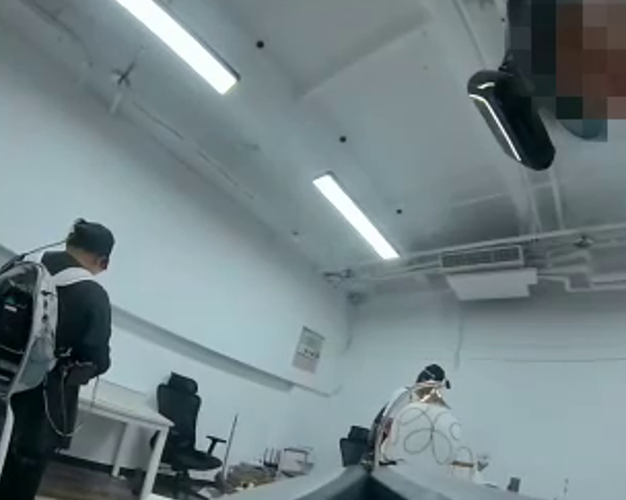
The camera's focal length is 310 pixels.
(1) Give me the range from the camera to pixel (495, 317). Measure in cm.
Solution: about 310.4 cm
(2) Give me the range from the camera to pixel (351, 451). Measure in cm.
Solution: about 276.1 cm
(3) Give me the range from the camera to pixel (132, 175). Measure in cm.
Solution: about 279.8 cm
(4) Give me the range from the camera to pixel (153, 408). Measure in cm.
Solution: about 256.1 cm
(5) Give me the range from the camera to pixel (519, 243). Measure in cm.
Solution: about 260.1 cm
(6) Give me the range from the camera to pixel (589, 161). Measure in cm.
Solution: about 207.0 cm
